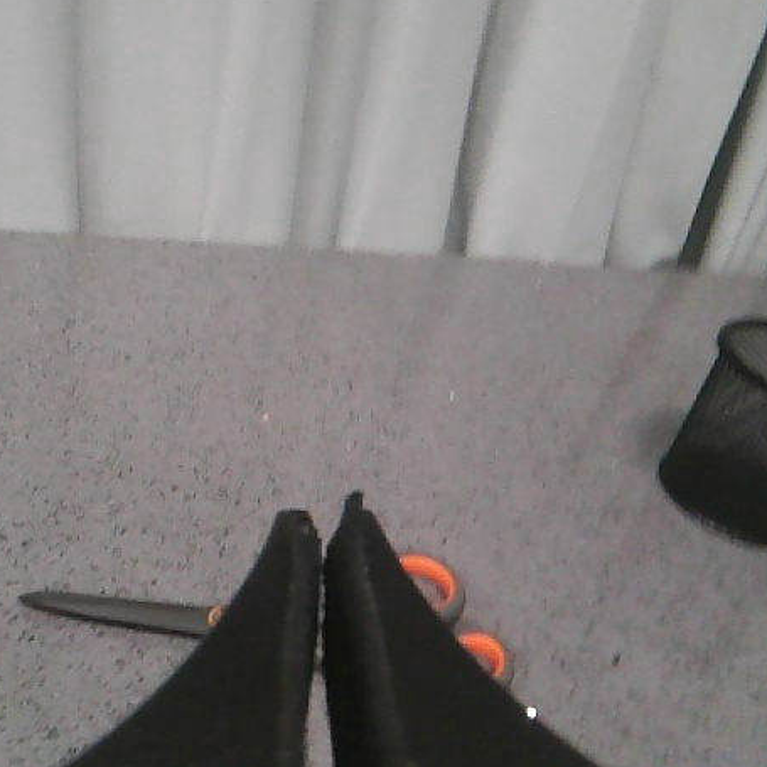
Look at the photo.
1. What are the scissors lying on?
The scissors are lying on a grey speckled surface.
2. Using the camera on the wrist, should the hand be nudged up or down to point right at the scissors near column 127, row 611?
down
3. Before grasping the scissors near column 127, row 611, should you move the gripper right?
No.
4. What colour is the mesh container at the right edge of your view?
The mesh container is black.
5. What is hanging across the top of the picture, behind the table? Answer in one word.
Curtain
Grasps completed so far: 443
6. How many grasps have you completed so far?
I have completed 443 grasps so far.
